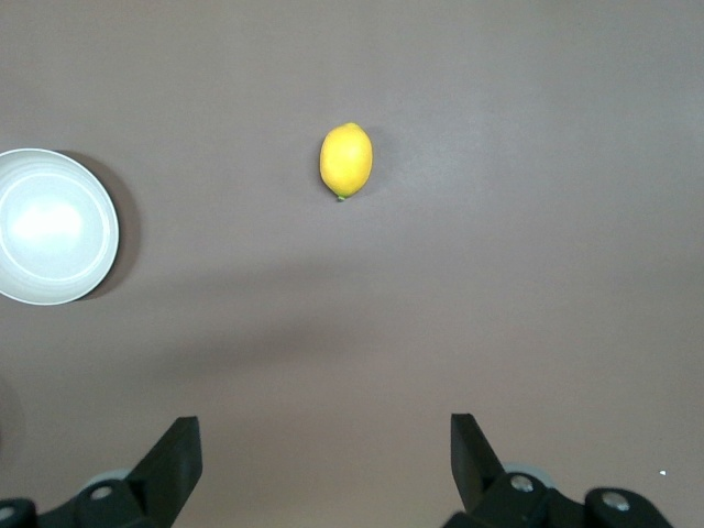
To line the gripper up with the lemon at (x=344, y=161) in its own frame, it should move 0.3 centimeters to the right and 14.2 centimeters up.
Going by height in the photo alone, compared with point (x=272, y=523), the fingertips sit higher.
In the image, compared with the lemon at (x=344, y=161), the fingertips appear lower.
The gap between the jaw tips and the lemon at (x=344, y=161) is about 38.3 centimeters.
